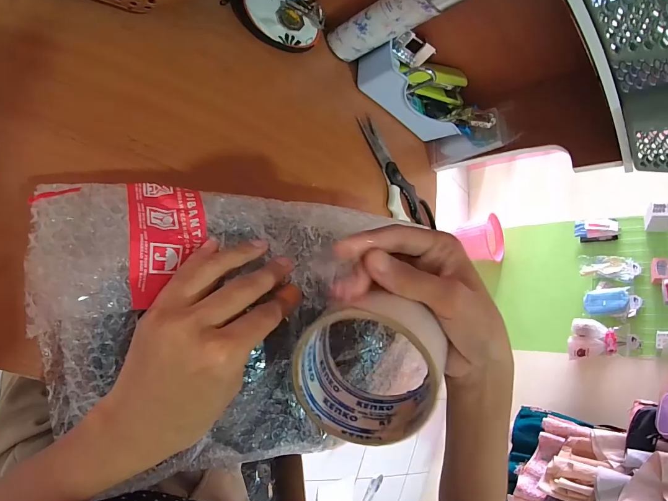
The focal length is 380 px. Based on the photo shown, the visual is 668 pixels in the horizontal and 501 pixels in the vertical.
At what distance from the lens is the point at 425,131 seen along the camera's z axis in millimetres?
525

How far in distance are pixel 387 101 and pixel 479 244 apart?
4.966 feet

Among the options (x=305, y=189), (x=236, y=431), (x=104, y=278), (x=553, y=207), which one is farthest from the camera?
(x=553, y=207)

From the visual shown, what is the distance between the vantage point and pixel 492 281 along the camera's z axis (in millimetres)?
1903

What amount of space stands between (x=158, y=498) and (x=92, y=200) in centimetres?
23.1

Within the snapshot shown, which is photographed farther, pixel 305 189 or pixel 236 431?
pixel 305 189

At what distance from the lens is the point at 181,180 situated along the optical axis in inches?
11.32

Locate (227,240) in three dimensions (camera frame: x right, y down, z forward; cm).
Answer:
(-6.4, -0.6, 22.3)

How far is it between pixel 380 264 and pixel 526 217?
1993 millimetres

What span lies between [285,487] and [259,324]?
0.777 metres

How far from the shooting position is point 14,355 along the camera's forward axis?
0.177m

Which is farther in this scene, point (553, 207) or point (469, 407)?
point (553, 207)

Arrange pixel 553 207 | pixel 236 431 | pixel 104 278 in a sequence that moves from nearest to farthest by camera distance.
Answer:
pixel 104 278 → pixel 236 431 → pixel 553 207

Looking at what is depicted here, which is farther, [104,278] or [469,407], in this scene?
[469,407]

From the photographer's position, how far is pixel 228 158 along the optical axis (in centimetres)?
32.4

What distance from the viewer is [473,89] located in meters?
0.494

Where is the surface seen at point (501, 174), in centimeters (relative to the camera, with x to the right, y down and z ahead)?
(97.3, -44.0, 201.1)

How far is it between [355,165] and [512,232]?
1.854 meters

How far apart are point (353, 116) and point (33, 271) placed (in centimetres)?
39.1

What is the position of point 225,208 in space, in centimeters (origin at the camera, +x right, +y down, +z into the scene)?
(-6.8, -2.7, 23.5)

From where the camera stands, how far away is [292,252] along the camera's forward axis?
0.245 meters

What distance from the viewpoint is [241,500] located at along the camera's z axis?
340 mm

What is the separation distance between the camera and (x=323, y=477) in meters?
1.280
